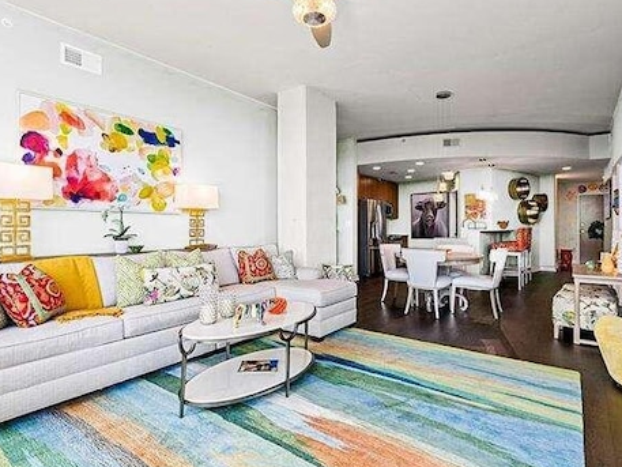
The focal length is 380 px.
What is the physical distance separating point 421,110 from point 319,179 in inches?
83.2

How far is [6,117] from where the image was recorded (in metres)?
3.09

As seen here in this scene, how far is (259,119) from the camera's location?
5324mm

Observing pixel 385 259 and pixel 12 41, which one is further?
pixel 385 259

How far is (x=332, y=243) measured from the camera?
5340mm

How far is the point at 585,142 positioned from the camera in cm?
704

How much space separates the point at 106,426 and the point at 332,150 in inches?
160

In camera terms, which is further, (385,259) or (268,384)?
(385,259)

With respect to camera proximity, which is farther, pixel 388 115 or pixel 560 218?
pixel 560 218

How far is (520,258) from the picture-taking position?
7062mm

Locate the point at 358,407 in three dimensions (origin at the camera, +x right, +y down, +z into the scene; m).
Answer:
(0.30, 1.08, 2.39)

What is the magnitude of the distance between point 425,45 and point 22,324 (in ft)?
13.1

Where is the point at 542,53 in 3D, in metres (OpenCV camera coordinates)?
(2.37, -1.83, 3.83)

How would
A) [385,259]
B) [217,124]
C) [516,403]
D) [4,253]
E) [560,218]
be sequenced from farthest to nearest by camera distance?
[560,218]
[385,259]
[217,124]
[4,253]
[516,403]

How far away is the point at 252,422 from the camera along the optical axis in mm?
2225

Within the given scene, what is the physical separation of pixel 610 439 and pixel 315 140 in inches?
158

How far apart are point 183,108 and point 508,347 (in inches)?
166

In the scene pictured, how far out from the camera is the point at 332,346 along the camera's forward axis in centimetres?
357

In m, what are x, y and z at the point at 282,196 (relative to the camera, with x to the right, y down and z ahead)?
(-0.37, -0.49, 5.09)

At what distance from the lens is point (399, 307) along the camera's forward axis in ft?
17.3

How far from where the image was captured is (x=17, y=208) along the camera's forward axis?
315cm

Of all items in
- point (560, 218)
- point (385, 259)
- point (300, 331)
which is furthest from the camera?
point (560, 218)

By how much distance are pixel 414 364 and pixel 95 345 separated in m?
2.35
